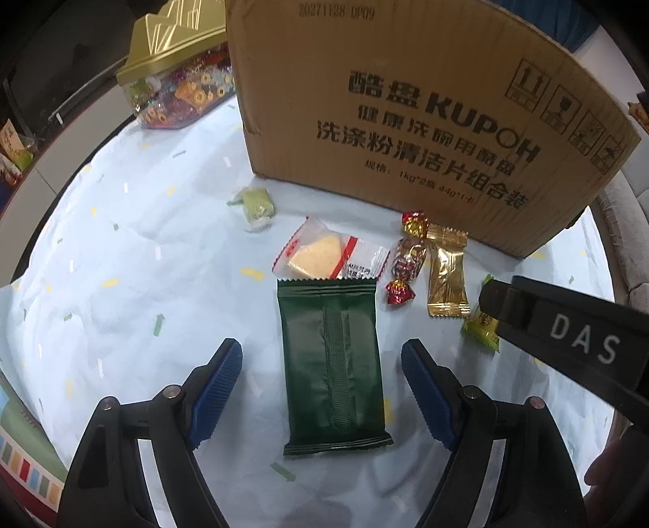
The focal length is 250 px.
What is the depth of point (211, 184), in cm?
17.6
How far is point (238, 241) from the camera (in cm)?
15.4
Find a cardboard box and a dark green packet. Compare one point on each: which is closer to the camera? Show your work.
Cardboard box: at (449, 109), depth: about 8.6 cm
Dark green packet: at (332, 367), depth: about 11.3 cm
Compare the depths: 8.6 < 11.3
Answer: cardboard box
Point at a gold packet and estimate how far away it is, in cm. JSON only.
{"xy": [447, 295], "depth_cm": 13.7}
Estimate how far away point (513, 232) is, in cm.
13.5
